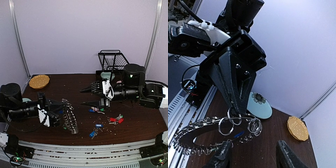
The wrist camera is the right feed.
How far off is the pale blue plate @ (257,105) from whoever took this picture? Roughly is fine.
69cm

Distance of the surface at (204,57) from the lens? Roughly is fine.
70cm

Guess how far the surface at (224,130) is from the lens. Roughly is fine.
14cm

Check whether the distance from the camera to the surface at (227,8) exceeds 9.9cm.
Yes

